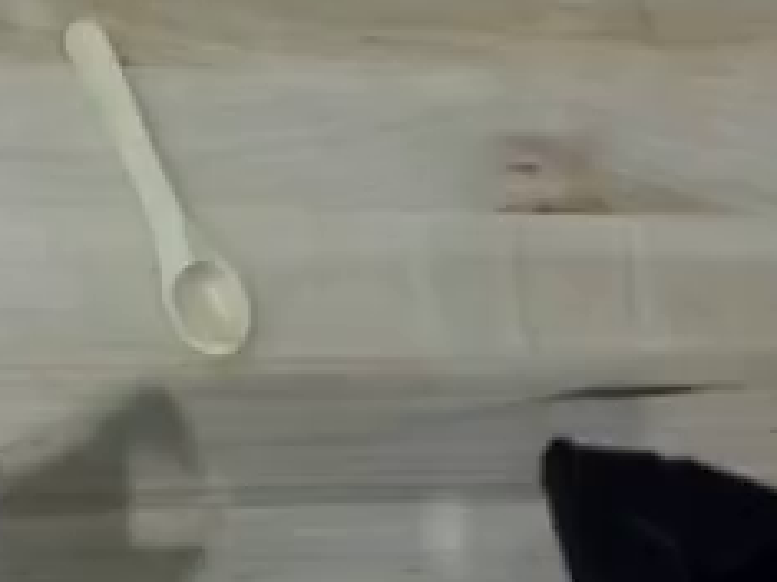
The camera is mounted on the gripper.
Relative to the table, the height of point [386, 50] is 0cm.
